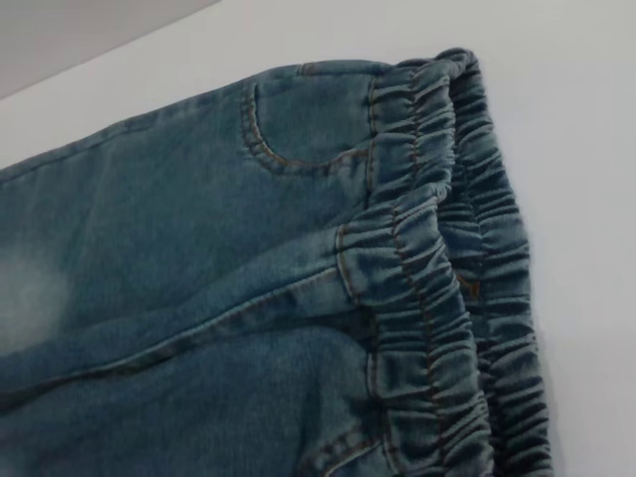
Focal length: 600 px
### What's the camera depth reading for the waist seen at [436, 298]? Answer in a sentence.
It's about 24.0 cm away.

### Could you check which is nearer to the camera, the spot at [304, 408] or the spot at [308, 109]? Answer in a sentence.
The spot at [304, 408] is nearer.

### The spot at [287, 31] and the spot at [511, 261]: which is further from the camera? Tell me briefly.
The spot at [287, 31].

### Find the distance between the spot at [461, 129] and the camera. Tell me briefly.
Around 29.0 cm.

